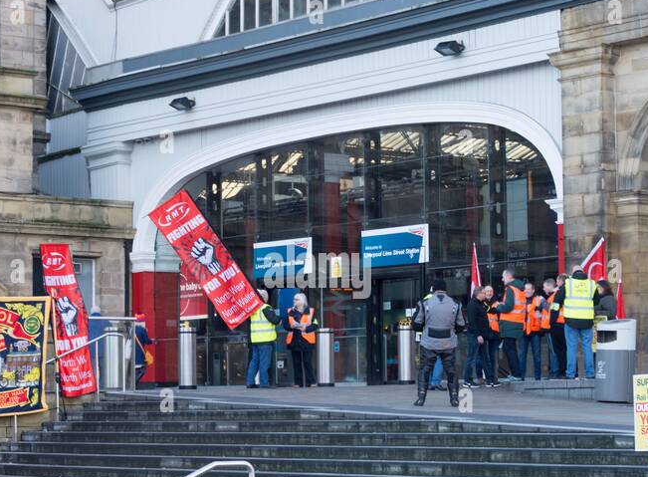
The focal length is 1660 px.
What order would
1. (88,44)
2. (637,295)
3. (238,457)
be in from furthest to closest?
(88,44) → (637,295) → (238,457)

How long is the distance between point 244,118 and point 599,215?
10595 mm

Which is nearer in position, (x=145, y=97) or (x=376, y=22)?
(x=376, y=22)

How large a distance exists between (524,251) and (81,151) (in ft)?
51.0

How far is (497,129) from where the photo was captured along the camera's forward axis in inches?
1278

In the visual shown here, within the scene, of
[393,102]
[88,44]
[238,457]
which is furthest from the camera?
[88,44]

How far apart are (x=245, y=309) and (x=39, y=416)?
4.93 metres

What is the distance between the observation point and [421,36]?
33.5 meters

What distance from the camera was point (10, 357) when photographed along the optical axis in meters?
27.4

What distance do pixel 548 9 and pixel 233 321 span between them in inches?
325

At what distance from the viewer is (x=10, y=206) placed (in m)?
39.3

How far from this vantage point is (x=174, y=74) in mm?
39093

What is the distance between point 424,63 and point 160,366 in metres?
10.3

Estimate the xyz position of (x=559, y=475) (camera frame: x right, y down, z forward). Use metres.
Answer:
(2.59, 2.60, 18.09)

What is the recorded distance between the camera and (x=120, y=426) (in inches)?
1030

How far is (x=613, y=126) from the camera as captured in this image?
29996 mm

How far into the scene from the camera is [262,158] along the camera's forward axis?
37845 millimetres

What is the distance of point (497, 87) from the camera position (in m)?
32.4

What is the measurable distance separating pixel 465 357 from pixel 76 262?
11.7 m

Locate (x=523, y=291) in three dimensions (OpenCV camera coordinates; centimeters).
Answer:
(336, 89, 2797)

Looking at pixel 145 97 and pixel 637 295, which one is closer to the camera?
pixel 637 295

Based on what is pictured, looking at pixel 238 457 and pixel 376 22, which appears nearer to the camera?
pixel 238 457

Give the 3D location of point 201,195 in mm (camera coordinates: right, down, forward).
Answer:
(-2913, -1016, 39522)
